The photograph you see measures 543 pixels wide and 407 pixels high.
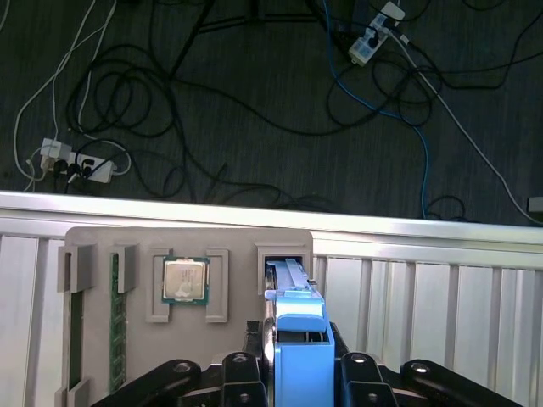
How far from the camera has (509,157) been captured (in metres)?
1.115

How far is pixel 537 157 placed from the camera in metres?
1.118

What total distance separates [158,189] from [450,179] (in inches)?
37.78

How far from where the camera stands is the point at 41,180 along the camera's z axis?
106.9cm

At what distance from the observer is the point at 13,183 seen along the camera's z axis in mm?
1075

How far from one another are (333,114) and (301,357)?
1065mm

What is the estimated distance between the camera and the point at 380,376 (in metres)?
0.102

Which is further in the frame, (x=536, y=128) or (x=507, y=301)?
(x=536, y=128)

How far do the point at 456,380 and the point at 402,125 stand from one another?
1122 millimetres

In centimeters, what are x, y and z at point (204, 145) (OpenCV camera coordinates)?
(-21.8, -20.1, 108.8)

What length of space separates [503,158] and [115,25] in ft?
4.473

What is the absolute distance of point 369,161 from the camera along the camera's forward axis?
1100mm

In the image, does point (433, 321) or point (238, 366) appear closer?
point (238, 366)

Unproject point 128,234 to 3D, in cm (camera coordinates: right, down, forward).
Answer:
(-11.8, 2.2, 27.7)

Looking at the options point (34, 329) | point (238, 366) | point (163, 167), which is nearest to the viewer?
point (238, 366)

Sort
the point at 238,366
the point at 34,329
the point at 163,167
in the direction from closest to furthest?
1. the point at 238,366
2. the point at 34,329
3. the point at 163,167

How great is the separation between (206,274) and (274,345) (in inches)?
6.19

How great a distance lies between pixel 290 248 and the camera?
26.1 centimetres

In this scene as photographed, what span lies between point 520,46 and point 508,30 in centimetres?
6.5

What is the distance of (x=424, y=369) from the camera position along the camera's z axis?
10.5 cm

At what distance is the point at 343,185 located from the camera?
1.096 metres

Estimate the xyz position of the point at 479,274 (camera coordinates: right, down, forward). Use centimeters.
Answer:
(18.4, 5.9, 29.3)

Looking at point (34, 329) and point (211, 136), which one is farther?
point (211, 136)
